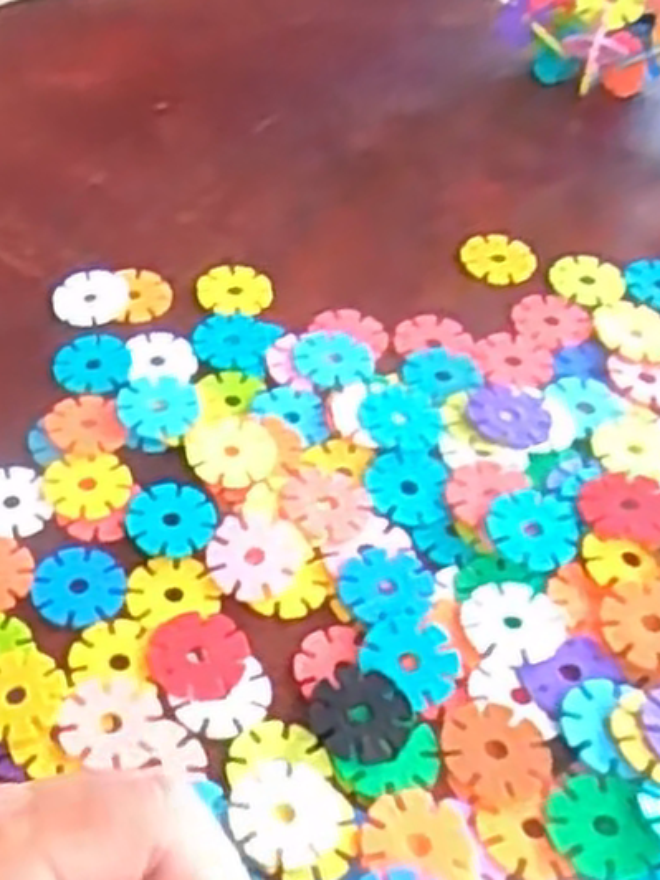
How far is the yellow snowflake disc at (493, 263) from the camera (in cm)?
53.3
